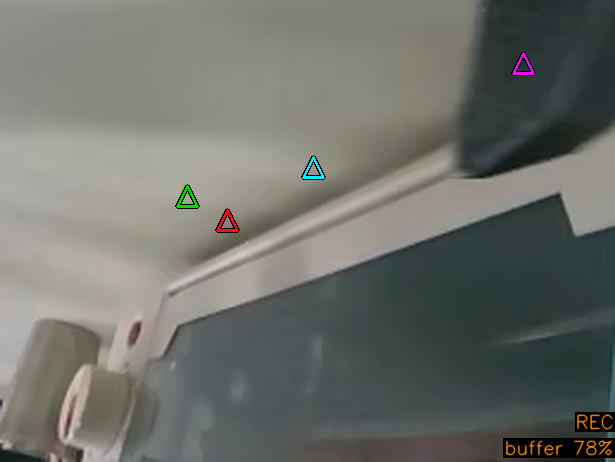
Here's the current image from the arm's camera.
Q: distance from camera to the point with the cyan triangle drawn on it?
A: 0.345 metres.
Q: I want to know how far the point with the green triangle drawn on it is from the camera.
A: 0.391 metres.
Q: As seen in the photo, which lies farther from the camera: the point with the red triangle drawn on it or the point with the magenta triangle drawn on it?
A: The point with the red triangle drawn on it.
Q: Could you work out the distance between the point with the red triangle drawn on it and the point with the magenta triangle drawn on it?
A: 0.325 metres.
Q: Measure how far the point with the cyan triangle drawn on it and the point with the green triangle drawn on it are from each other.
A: 0.070 metres.
